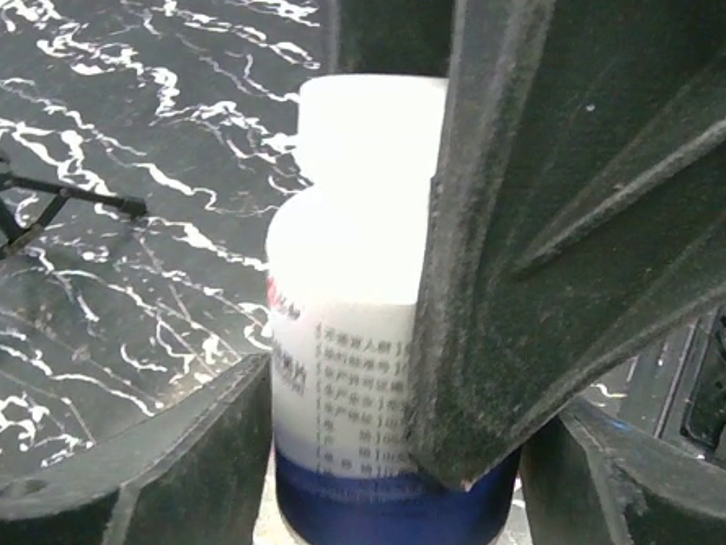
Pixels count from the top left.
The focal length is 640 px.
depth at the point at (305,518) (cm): 11.8
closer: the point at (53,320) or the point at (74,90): point at (53,320)
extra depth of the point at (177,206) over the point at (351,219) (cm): 45.4
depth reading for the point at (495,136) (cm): 7.2
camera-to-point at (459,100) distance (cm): 7.6
